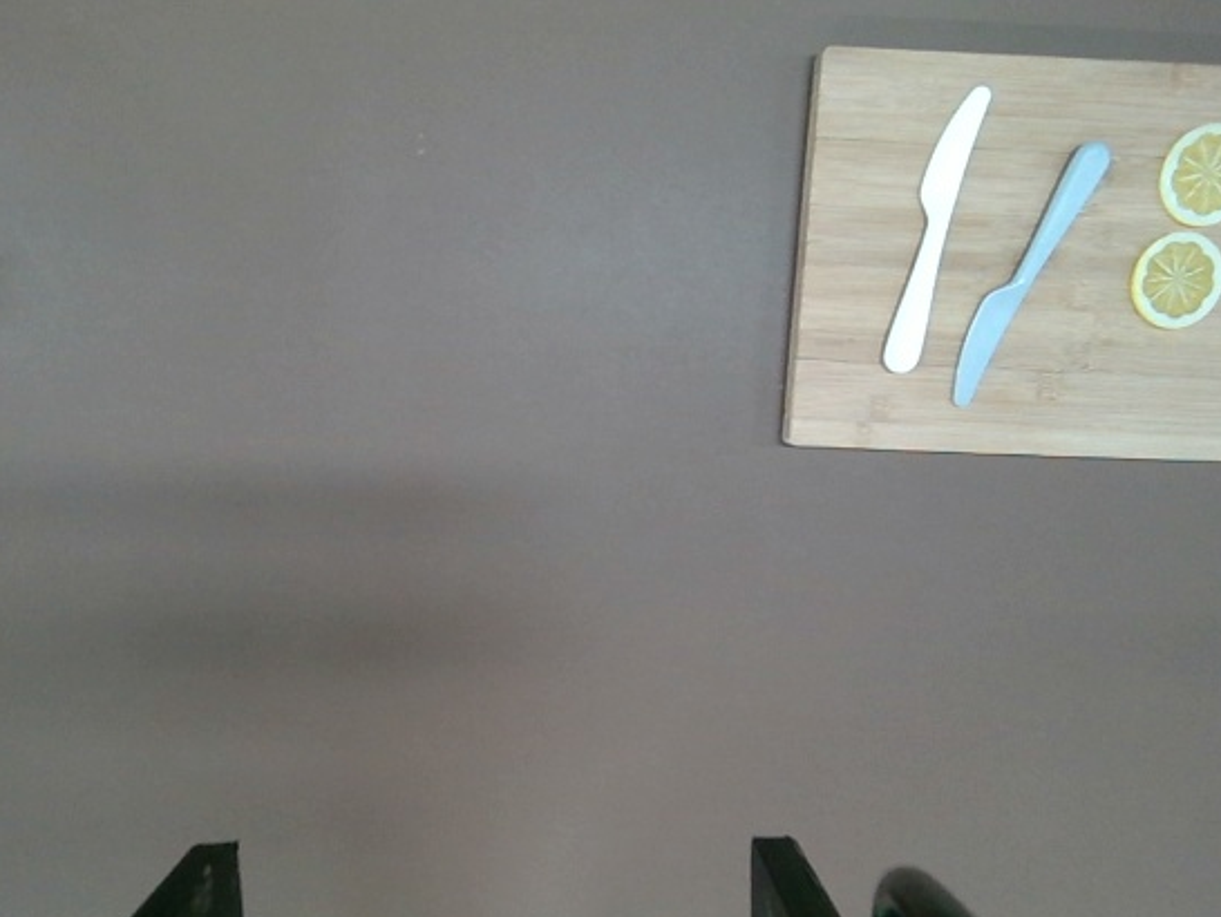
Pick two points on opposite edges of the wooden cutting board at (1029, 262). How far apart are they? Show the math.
Actual size ≈ 23.9 cm
Opposite edges: (1023, 451), (1037, 58)
Size in pixels = sqrt((1037 - 1023)^2 + (451 - 58)^2) = 393 px
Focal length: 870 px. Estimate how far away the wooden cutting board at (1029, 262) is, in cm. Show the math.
Depth = focal length * actual size / size in pixels = 870 * 23.9 / 393 = 52.9 cm
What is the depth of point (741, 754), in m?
0.611
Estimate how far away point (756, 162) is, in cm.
53.5
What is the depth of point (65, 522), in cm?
56.3
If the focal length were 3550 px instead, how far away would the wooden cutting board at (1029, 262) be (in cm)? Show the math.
Depth = focal length * actual size / size in pixels = 3550 * 23.9 / 393 = 215.9 cm
